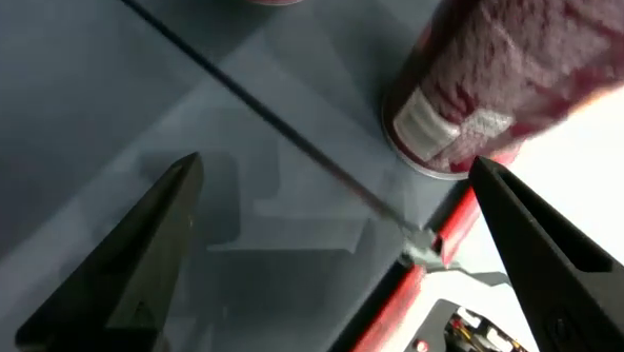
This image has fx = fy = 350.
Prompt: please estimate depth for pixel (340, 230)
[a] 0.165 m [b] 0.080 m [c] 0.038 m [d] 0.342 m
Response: a

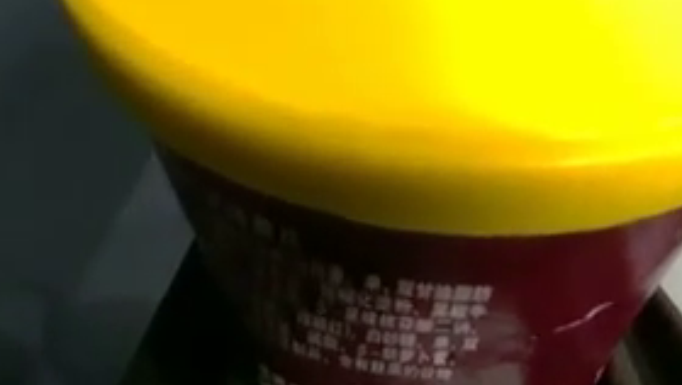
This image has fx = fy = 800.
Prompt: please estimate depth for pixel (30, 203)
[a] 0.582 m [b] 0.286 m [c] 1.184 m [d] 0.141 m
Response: b

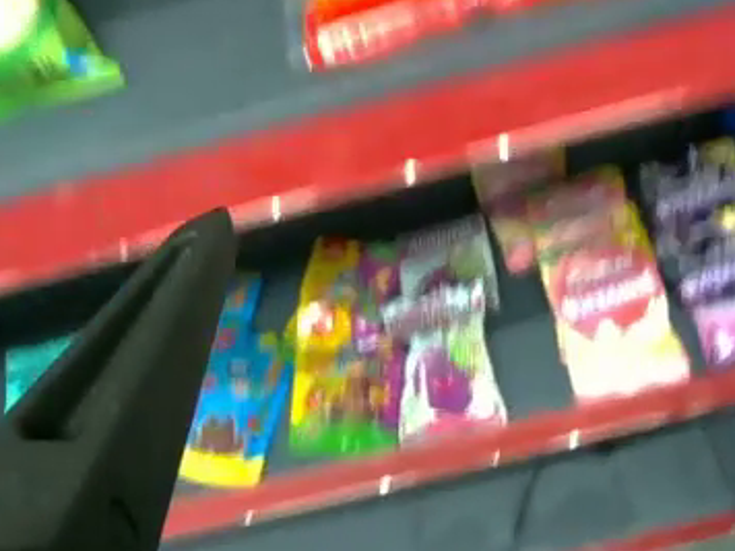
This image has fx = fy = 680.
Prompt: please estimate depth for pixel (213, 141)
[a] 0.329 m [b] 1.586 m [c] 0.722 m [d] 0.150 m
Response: a

